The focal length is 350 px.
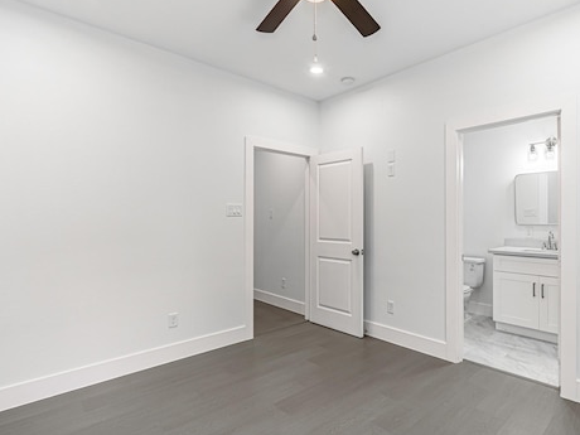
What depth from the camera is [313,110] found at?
4.24 metres

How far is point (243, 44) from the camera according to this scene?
2988 millimetres

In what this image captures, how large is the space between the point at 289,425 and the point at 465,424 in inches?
42.3

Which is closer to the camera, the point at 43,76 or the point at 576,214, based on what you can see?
the point at 576,214

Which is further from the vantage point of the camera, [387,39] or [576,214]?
[387,39]

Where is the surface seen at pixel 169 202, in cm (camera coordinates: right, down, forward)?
(-103, -14, 319)

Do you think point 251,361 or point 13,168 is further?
point 251,361

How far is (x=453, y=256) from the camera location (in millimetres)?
2849

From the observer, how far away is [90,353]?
284 centimetres

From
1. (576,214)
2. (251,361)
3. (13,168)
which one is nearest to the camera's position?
(576,214)

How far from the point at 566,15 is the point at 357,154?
6.51 ft

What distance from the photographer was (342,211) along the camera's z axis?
375 centimetres

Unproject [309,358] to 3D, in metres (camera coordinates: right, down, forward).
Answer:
(0.19, 1.25, 3.11)

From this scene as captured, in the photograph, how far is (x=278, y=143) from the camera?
12.7 ft

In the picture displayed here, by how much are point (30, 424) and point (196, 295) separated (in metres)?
1.33

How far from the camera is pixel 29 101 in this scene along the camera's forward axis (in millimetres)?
2630

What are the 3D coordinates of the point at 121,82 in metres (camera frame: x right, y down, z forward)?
(-1.33, -1.09, 2.99)

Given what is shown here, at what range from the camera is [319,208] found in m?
4.07

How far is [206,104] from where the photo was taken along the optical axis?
3408 millimetres

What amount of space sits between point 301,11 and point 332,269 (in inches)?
99.1

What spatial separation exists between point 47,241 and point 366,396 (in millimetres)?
2491

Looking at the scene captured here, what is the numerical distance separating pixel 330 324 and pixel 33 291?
2636mm

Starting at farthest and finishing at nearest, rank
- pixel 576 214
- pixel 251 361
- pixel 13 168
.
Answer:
pixel 251 361 > pixel 13 168 > pixel 576 214
